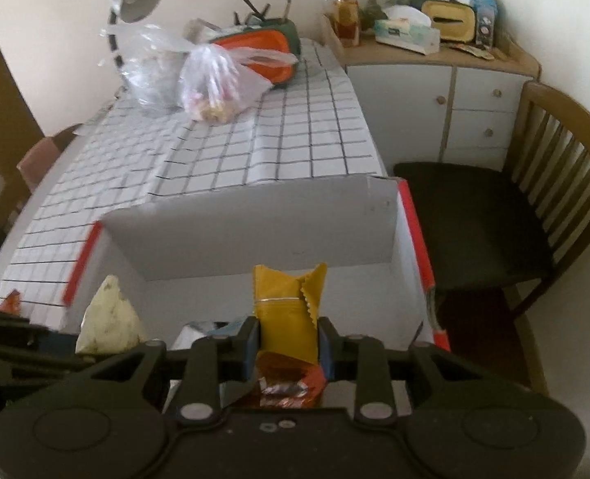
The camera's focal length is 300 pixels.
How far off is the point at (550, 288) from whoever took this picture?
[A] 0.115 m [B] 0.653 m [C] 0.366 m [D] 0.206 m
B
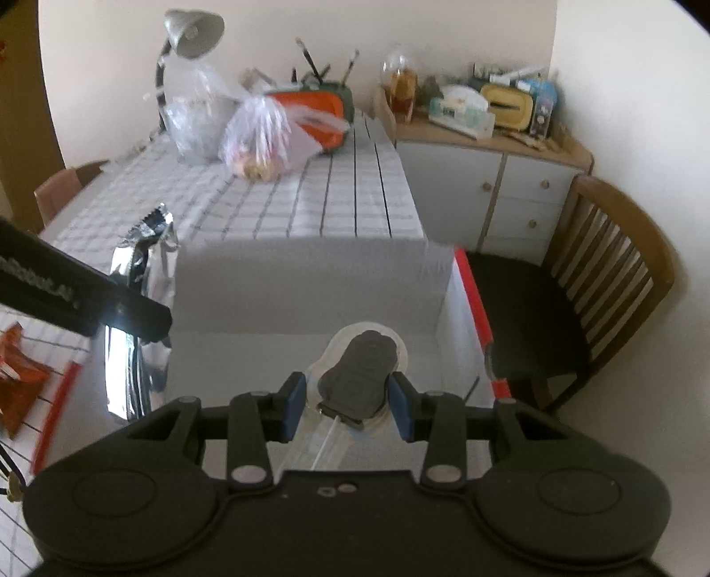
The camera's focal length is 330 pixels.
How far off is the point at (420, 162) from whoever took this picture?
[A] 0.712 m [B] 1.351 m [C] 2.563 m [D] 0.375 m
A
